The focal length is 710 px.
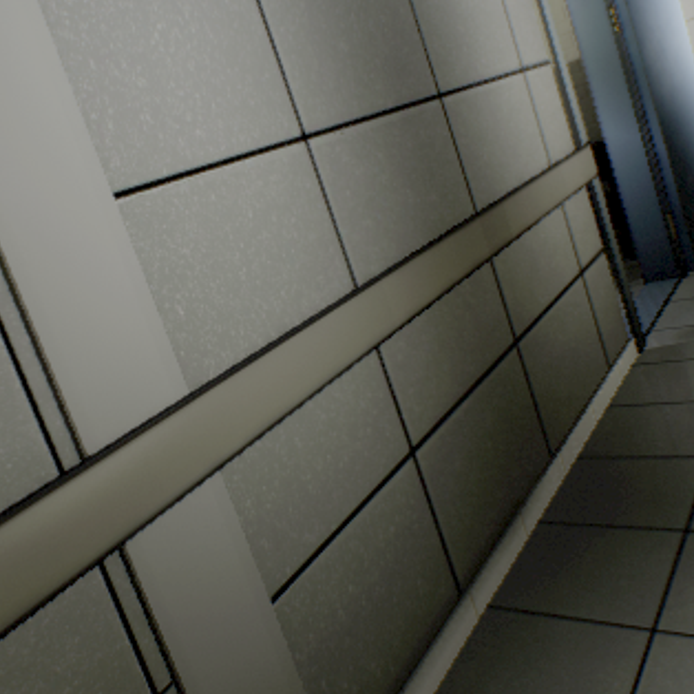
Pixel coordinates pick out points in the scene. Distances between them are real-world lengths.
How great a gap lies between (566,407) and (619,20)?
2837 millimetres

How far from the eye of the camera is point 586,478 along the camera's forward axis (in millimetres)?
3061

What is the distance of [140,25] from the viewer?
1.56 metres

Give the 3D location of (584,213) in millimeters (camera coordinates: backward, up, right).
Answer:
(-3855, 690, 1162)

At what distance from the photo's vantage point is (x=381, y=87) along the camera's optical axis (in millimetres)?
2402

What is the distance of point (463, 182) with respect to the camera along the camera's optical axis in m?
2.80

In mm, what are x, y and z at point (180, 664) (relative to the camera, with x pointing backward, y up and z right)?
(-1411, -635, -341)

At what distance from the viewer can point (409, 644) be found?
6.96 ft

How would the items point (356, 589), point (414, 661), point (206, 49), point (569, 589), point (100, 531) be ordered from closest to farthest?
point (100, 531) < point (206, 49) < point (356, 589) < point (414, 661) < point (569, 589)

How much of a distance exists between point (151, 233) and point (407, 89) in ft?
4.53

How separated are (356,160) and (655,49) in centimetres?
365

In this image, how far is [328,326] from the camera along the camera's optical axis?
1914mm

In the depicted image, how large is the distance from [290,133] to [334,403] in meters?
0.76

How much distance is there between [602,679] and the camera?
6.76 ft

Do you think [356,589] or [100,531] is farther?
[356,589]

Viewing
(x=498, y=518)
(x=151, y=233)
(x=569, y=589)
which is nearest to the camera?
(x=151, y=233)

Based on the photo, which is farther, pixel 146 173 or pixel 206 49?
pixel 206 49

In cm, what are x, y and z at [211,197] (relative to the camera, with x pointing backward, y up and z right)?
(-168, 37, -34)

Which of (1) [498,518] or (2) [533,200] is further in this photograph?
(2) [533,200]

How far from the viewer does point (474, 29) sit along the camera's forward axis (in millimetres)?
3075

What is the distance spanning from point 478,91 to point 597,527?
5.71ft

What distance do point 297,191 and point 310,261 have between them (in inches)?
7.9

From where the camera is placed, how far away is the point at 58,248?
4.20 ft
